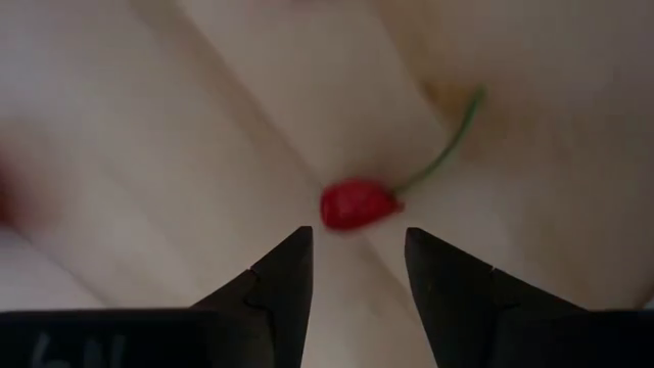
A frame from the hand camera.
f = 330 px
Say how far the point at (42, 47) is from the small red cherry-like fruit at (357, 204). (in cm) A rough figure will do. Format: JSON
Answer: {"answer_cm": 13}
